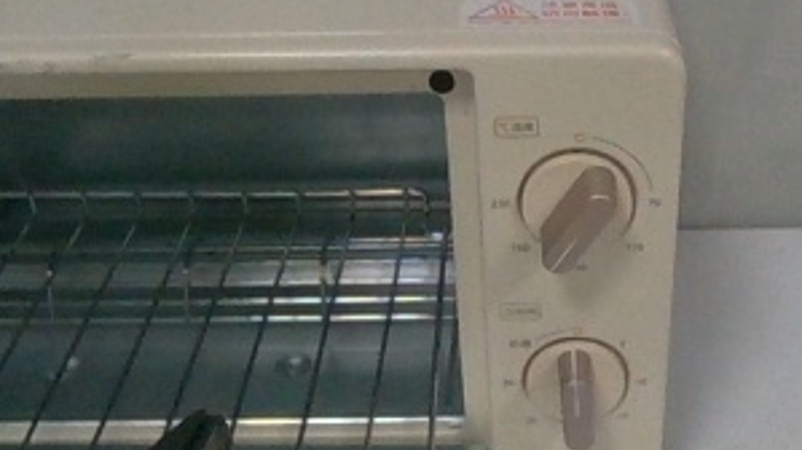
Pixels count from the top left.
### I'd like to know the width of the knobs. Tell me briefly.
Around 35 millimetres, I'd say.

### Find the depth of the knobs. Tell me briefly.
Roughly 326 millimetres from the viewpoint.

